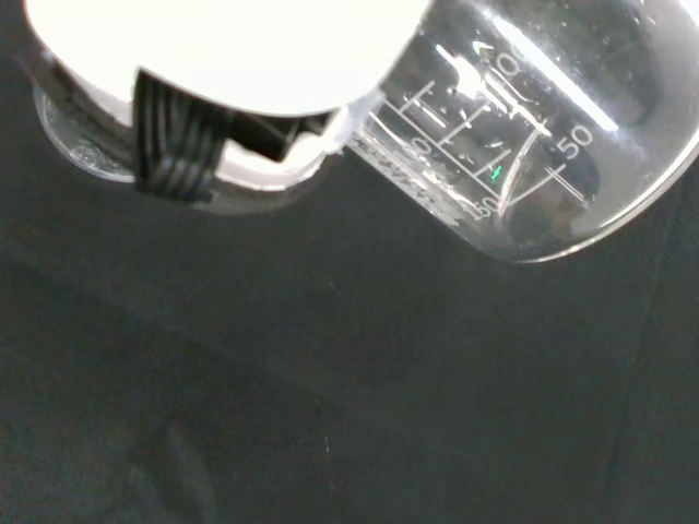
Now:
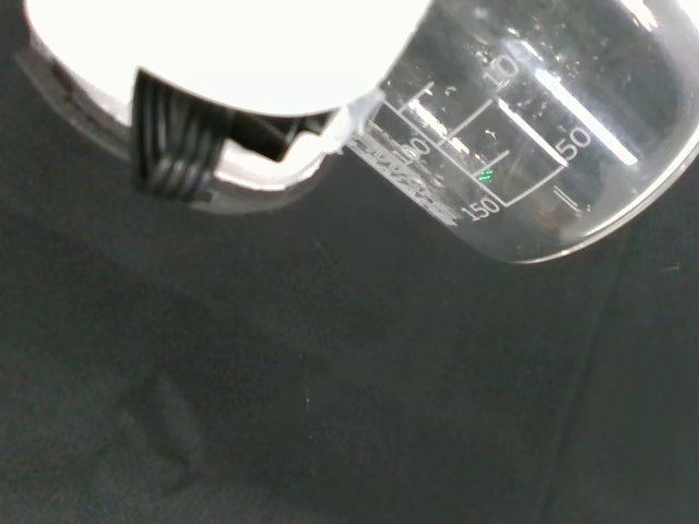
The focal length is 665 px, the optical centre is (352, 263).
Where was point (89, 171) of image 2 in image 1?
[94, 219]
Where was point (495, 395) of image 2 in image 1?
[529, 439]
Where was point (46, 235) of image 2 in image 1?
[51, 285]
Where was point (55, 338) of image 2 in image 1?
[60, 391]
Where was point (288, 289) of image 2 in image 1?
[302, 332]
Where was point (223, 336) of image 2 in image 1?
[235, 383]
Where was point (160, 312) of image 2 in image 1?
[168, 360]
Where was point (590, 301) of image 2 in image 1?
[625, 336]
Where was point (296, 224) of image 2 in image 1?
[308, 264]
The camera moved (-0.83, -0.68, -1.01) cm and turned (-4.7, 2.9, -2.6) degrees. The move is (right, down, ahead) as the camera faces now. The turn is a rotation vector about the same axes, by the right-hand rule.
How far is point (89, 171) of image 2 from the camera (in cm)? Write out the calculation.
Match in image 1: (94, 219)
Lens distortion: small
Corrected for the turn = (94, 219) rotated by (4.7, -2.9, 2.6) degrees = (55, 149)
Disparity in x = 55 - 89 = -34 px
Pixels from centre = 55 - 352 = -297 px
Depth = (focal length · move right - pixels from centre · move ahead) / disparity = (665 · (-0.83) - (-297) · (-1.01)) / (-34) = (-551.95 - 299.97) / (-34) = -851.92 / (-34) = 25.1 cm
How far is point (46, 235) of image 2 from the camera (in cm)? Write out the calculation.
Match in image 1: (51, 285)
Lens distortion: small
Corrected for the turn = (51, 285) rotated by (4.7, -2.9, 2.6) degrees = (9, 215)
Disparity in x = 9 - 46 = -37 px
Pixels from centre = 9 - 352 = -343 px
Depth = (focal length · move right - pixels from centre · move ahead) / disparity = (665 · (-0.83) - (-343) · (-1.01)) / (-37) = (-551.95 - 346.43) / (-37) = -898.38 / (-37) = 24.3 cm
